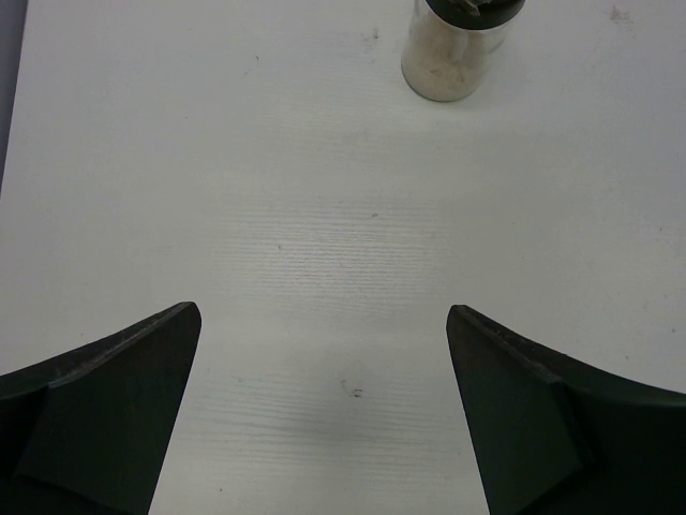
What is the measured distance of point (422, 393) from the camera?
0.965 ft

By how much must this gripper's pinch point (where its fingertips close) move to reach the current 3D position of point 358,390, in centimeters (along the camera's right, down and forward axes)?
(2.0, 7.2, 14.6)

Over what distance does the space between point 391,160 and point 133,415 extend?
26.0 cm

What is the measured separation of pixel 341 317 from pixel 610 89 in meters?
0.270

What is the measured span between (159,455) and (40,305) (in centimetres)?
25.9

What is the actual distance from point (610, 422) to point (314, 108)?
30.2 centimetres

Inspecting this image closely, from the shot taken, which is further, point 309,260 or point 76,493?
point 309,260

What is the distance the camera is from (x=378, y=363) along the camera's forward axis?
0.297 metres

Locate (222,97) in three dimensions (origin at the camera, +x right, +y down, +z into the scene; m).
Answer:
(-0.090, -0.130, 0.325)

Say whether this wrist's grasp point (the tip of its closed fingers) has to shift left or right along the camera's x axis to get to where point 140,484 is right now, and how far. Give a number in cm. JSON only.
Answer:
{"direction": "left", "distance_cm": 4.5}

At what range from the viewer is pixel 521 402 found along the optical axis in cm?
9.2

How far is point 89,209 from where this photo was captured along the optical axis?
1.039ft

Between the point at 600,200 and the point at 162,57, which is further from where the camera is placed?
the point at 162,57

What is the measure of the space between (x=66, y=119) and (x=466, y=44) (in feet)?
0.990

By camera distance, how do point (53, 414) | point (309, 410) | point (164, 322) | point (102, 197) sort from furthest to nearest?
point (102, 197)
point (309, 410)
point (164, 322)
point (53, 414)

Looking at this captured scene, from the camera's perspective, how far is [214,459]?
292 millimetres

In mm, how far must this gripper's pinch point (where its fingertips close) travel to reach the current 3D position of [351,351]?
157

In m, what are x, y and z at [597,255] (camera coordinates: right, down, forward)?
(0.190, -0.006, 0.303)

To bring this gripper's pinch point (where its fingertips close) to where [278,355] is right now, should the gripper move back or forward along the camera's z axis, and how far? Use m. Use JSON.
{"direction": "forward", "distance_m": 0.150}

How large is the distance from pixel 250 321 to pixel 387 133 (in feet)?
0.570

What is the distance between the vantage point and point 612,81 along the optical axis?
319 millimetres

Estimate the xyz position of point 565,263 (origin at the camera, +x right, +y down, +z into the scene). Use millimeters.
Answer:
(166, -1, 303)

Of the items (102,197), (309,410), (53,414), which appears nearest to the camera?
(53,414)

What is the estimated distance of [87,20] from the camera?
33.6cm

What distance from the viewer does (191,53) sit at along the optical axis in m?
0.330

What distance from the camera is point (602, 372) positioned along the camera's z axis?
0.284 feet
